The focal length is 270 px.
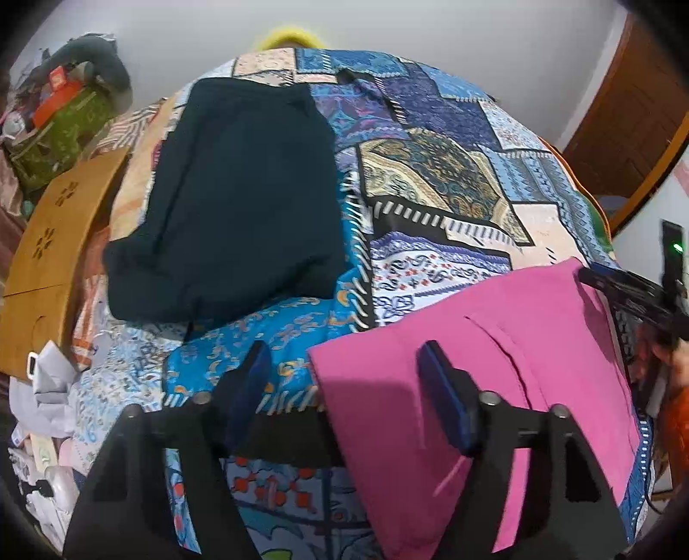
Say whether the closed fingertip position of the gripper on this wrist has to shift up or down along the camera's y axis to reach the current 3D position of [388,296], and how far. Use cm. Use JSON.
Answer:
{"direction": "up", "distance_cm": 2.1}

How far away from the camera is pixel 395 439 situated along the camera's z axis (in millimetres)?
85

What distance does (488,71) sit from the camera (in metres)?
1.031

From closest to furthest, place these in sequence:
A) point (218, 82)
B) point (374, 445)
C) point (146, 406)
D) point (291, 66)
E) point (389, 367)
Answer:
point (374, 445) < point (389, 367) < point (146, 406) < point (218, 82) < point (291, 66)

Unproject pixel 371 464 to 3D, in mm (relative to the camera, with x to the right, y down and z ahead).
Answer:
(10, 69, 81)

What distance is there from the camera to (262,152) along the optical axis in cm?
24.7

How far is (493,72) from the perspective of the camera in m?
1.031

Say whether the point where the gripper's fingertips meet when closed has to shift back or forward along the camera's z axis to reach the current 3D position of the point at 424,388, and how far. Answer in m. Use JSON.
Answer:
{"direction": "back", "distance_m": 0.034}

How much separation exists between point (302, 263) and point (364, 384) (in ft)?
0.359

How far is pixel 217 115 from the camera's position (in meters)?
0.250

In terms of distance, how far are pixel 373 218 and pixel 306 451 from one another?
0.183 meters

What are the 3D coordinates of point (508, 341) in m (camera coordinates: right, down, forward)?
(0.092, 0.036, 0.126)

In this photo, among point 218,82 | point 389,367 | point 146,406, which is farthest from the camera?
point 218,82

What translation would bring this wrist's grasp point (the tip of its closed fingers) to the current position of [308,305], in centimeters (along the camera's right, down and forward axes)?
(-2.6, -1.5, 5.6)

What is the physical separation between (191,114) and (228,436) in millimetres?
335

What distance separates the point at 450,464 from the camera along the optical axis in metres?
0.075

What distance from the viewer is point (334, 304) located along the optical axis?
0.551 feet

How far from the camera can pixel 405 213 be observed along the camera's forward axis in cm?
22.1

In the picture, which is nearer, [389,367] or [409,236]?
[389,367]

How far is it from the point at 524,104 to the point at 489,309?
1.990 m

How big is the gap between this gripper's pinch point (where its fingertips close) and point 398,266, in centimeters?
8.9

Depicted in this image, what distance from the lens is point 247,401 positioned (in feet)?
0.265

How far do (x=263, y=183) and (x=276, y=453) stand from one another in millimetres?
219

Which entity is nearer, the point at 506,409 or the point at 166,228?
the point at 506,409

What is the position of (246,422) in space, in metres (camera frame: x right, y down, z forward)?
(-0.034, 0.050, 0.077)

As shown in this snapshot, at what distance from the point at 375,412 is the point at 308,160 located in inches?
9.08
